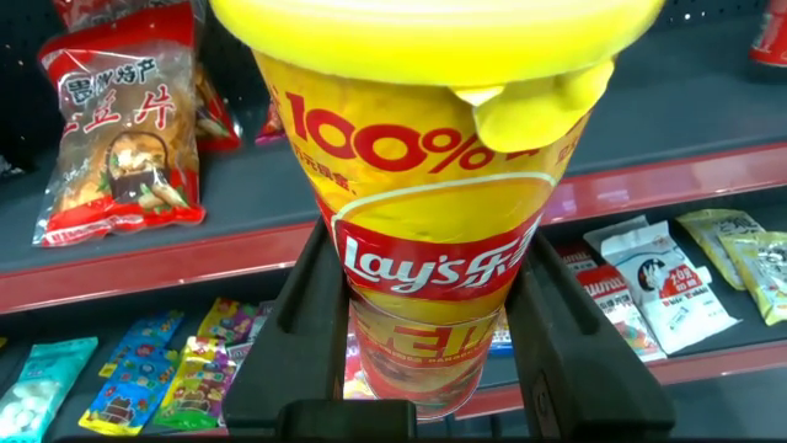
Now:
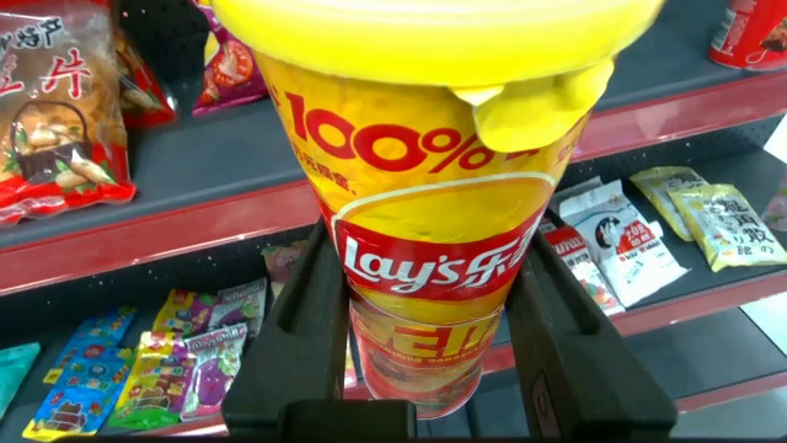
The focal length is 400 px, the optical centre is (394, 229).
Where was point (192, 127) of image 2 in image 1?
[254, 155]
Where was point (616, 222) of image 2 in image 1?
[661, 264]
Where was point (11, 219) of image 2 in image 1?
[98, 233]
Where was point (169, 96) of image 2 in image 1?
[235, 124]
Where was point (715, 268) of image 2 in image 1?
[769, 322]
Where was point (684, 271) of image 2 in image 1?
[734, 321]
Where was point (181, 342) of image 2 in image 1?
[223, 349]
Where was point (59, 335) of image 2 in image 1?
[115, 331]
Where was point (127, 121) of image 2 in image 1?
[199, 147]
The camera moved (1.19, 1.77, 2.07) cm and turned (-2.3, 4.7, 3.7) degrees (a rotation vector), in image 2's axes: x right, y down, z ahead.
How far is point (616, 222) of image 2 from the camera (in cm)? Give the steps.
In image 1: (661, 264)
Lens distortion: small
Corrected for the turn = (661, 264) rotated by (2.3, -4.7, -3.7) degrees = (617, 231)
Shift in y = 231 − 222 = 9 px, too small to triangulate
Depth by eye ≈ 73.8 cm
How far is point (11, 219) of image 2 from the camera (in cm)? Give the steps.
In image 1: (98, 233)
Lens distortion: small
Corrected for the turn = (98, 233) rotated by (2.3, -4.7, -3.7) degrees = (44, 238)
Shift in x = 44 − 11 = 33 px
Pixels from centre = 44 − 394 = -350 px
Depth = (focal length × move right − pixels from centre × move ahead) ÷ shift = (400 × 1.19 − (-350) × 2.07) ÷ 33 = (476 − (-724.5)) ÷ 33 = 1200.5 ÷ 33 = 36.4 cm
